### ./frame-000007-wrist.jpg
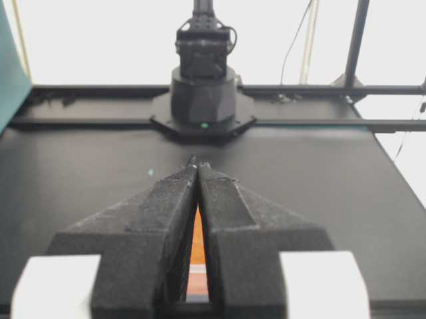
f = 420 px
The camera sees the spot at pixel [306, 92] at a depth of 97.6 cm.
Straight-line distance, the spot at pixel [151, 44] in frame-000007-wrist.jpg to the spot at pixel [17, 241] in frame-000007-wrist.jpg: 108.5 cm.
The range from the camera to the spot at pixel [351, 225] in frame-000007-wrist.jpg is 9.7 cm.
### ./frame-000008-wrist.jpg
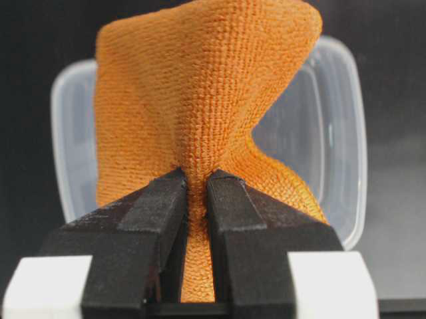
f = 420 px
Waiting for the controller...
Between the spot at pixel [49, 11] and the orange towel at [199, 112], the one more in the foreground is the orange towel at [199, 112].
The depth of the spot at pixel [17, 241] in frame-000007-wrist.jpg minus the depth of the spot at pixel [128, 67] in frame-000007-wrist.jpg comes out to -106.9 cm.
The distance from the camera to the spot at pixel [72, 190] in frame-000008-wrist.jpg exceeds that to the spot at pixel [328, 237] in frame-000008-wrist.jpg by 25.3 cm.
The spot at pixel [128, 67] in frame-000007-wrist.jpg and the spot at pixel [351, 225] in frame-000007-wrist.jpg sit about 112.0 cm from each other.
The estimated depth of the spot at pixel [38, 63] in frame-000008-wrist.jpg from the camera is 35.1 cm.
